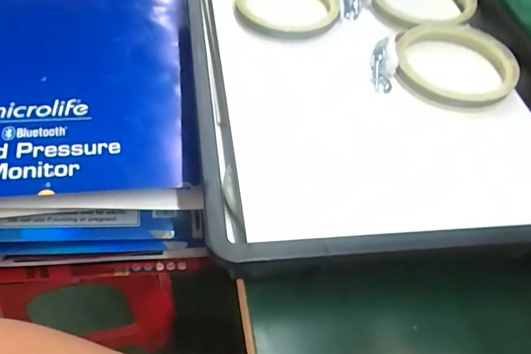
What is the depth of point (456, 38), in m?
0.449
